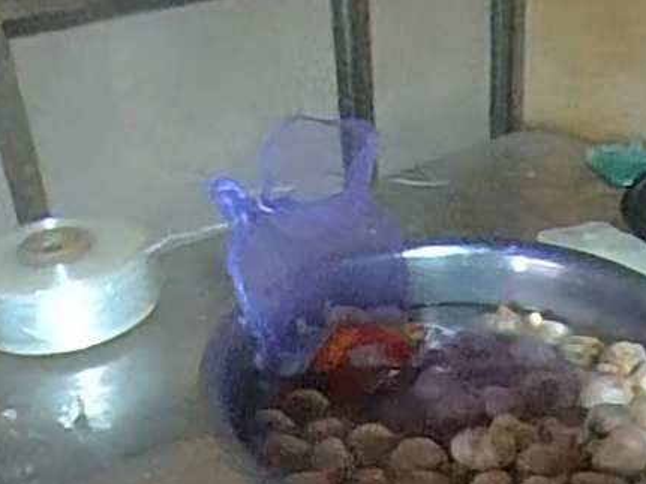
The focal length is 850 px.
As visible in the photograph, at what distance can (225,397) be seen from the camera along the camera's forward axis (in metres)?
0.726

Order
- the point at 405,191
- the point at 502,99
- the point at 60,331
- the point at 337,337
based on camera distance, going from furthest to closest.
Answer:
the point at 502,99 → the point at 405,191 → the point at 60,331 → the point at 337,337

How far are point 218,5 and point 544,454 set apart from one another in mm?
751

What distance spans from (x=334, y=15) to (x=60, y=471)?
881 mm

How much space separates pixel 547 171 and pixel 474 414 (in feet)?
2.675

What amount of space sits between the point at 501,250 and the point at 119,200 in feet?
2.539

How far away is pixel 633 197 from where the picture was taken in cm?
125.7

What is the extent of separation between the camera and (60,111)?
1.330 meters

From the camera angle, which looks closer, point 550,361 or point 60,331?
point 550,361

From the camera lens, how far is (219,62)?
1250mm

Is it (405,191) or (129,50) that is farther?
(405,191)

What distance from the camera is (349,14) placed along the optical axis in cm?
144.0

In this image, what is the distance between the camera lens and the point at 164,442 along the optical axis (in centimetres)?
91.9

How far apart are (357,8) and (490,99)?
1.309 feet

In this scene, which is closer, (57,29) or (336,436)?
(336,436)

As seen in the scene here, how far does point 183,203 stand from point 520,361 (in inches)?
31.55

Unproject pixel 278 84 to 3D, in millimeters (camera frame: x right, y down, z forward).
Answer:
(-68, -238, 1319)

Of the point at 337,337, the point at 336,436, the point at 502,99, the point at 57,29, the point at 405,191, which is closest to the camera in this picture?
the point at 336,436

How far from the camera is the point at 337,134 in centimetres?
82.8

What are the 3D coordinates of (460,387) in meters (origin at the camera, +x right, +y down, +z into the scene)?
(0.129, 0.135, 0.786)

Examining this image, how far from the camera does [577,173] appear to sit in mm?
1484

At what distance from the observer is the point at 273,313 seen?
0.846 meters

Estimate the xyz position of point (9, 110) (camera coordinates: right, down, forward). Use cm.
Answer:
(-42.4, -17.8, 118.9)
